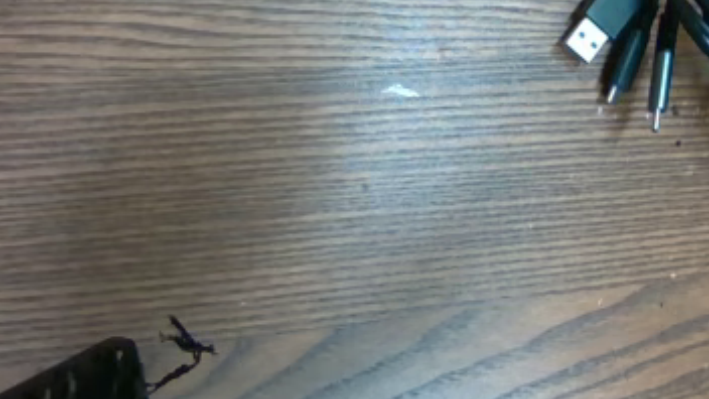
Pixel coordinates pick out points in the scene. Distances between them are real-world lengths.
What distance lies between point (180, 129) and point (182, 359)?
0.077 meters

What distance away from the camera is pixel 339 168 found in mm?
234

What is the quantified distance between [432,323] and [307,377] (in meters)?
0.047

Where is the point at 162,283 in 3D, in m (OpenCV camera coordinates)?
(-0.062, 0.027, 0.235)

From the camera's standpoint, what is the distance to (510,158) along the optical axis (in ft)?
0.776

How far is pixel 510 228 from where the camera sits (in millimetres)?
240

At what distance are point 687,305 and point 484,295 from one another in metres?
0.085

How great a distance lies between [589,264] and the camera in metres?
0.243

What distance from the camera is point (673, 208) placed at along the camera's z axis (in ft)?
0.796

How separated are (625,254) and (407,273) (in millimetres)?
85

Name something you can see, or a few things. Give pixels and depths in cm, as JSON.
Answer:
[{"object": "USB-A plug", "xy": [591, 39], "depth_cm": 22.2}]

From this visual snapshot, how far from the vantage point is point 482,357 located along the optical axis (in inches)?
9.63

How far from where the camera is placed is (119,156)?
0.754 ft

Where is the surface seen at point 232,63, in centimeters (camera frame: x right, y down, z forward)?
(-4.0, -4.6, 22.8)

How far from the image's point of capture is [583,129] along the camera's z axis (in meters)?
0.237
